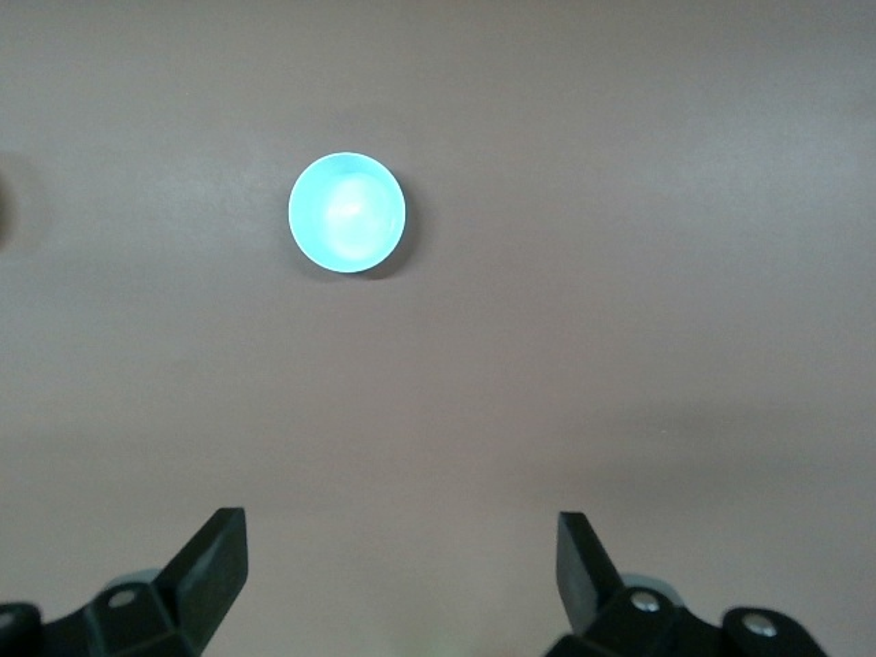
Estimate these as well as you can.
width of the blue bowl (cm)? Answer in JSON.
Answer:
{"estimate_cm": 11.8}
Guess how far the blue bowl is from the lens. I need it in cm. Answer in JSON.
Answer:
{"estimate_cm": 56.9}
